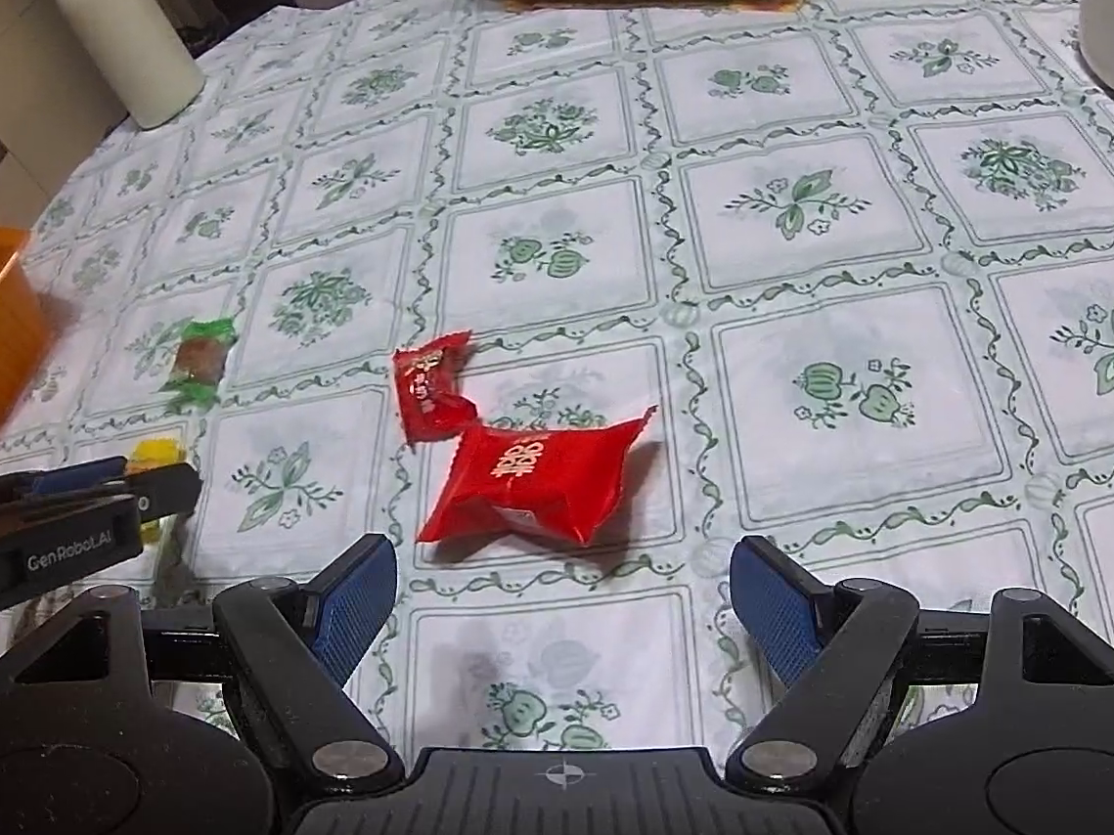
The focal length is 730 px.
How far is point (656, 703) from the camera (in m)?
0.180
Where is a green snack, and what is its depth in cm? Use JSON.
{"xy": [199, 370], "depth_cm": 28.8}
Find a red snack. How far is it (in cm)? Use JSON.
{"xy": [557, 484], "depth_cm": 19.1}
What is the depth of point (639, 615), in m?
0.195
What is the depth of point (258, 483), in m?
0.259
